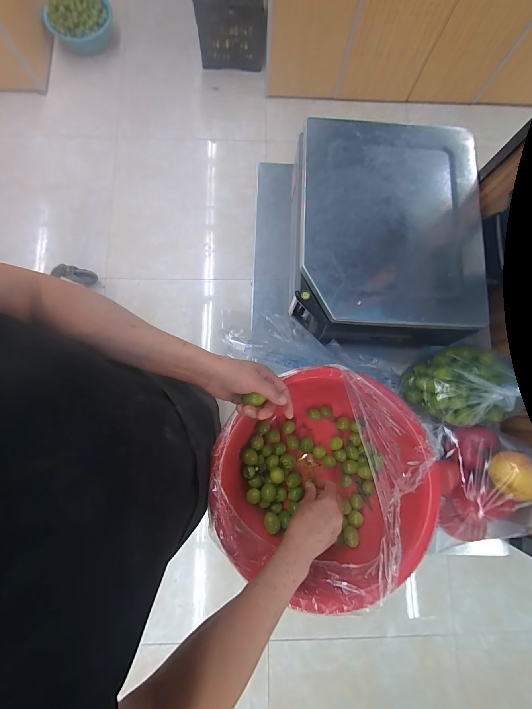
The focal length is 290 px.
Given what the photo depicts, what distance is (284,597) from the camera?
0.358 meters

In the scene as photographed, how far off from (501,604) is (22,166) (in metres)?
3.038

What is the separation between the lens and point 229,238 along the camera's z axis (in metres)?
1.468

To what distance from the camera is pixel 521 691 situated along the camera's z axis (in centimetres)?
115.9

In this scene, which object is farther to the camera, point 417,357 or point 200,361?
point 417,357

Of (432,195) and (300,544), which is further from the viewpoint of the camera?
(432,195)

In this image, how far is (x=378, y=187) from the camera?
18.59 inches

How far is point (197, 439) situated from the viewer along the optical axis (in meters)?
0.403

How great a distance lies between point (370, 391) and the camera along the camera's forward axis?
0.450m

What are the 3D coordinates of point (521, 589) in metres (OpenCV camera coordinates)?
(1.071, 0.988, 1.198)

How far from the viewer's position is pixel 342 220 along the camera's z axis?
459 mm

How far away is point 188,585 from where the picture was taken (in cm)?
119.1

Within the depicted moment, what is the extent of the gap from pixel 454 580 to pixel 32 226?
8.220 feet

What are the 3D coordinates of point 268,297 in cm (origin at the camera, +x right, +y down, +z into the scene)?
(0.6, -11.9, 59.5)

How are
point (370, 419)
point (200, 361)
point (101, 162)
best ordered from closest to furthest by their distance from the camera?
point (200, 361) < point (370, 419) < point (101, 162)

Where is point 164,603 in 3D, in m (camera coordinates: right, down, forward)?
(-0.409, 1.005, 1.153)

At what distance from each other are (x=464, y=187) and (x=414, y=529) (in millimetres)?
562

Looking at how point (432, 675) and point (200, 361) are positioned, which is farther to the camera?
point (432, 675)

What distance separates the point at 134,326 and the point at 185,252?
1.214 m

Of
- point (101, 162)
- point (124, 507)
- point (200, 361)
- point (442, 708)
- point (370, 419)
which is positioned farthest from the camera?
point (101, 162)

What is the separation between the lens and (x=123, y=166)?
4.942 feet

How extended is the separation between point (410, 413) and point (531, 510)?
0.220 m

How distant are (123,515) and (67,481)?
52 millimetres
